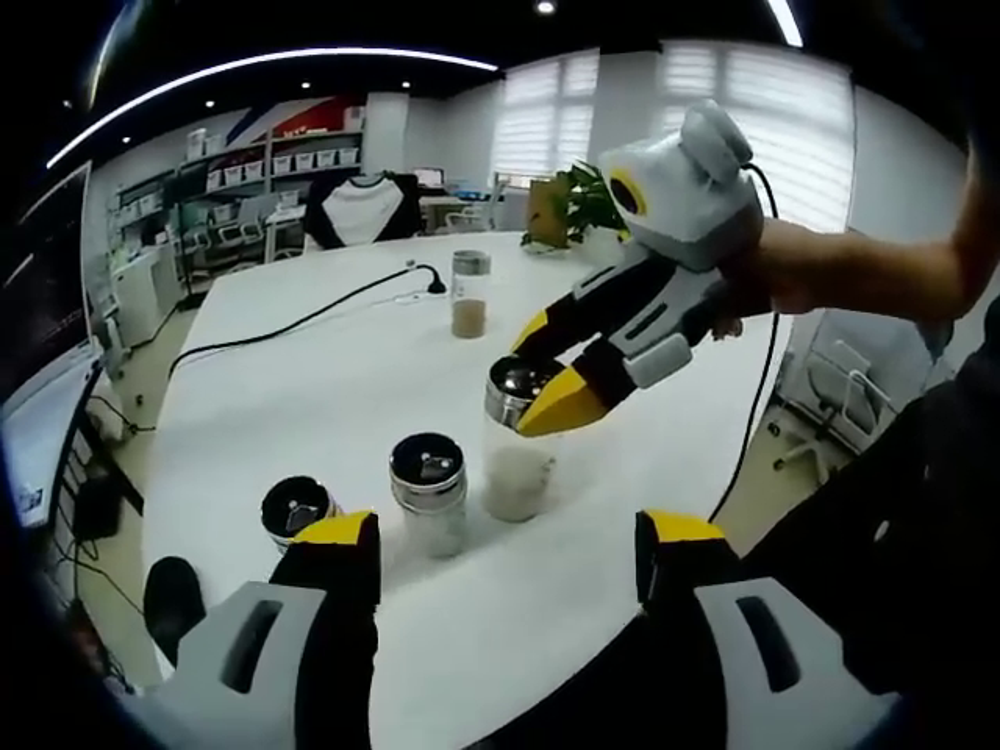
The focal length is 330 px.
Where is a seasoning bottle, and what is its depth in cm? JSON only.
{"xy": [471, 264], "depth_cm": 42.8}
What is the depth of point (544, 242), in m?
1.145
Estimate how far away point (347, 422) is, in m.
0.306
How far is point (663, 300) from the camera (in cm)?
14.8
